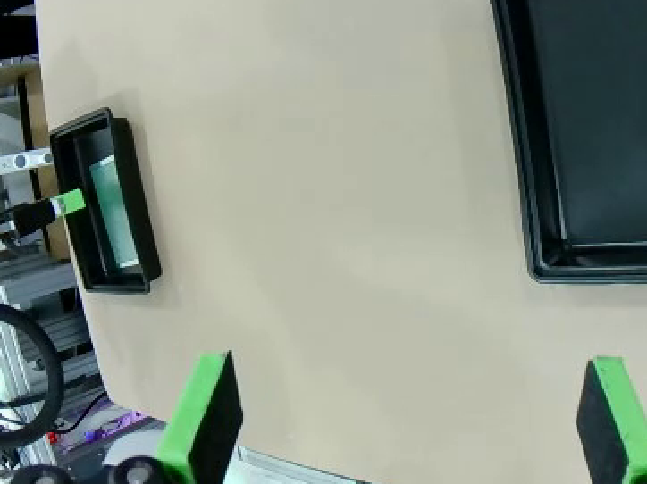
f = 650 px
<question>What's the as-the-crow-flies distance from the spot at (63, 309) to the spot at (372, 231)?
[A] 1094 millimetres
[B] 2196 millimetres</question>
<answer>[B] 2196 millimetres</answer>
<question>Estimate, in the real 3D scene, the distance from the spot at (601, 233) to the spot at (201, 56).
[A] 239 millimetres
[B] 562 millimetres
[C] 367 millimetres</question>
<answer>[C] 367 millimetres</answer>
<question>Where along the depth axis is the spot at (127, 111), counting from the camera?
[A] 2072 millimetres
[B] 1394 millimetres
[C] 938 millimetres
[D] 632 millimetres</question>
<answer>[D] 632 millimetres</answer>
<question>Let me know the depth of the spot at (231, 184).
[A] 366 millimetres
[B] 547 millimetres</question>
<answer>[B] 547 millimetres</answer>
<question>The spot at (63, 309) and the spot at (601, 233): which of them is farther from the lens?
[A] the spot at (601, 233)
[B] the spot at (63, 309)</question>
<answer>[B] the spot at (63, 309)</answer>
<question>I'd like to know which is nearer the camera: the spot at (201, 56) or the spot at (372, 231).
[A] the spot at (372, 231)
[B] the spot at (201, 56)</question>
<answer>[A] the spot at (372, 231)</answer>
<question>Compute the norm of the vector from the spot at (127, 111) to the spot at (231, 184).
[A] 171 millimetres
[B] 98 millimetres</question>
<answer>[A] 171 millimetres</answer>
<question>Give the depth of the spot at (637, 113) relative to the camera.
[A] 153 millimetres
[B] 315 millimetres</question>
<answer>[B] 315 millimetres</answer>
